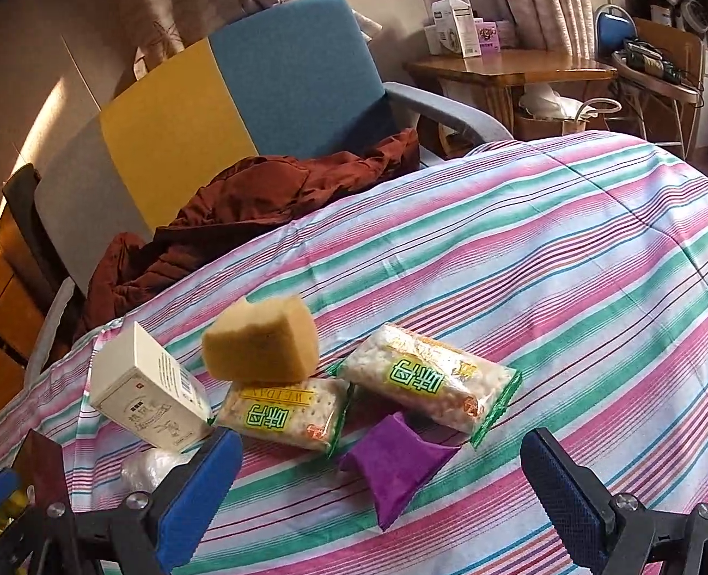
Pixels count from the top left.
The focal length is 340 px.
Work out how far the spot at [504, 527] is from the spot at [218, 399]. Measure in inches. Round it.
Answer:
About 9 in.
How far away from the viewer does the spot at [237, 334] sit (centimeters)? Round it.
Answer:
Looks like 22 cm.
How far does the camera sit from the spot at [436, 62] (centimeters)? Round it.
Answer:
87 cm.
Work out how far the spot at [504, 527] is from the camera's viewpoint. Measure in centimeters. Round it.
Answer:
Maybe 13 cm.
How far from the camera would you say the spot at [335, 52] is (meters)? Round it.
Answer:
It's 0.73 m away.
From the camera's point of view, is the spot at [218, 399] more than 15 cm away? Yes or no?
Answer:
yes
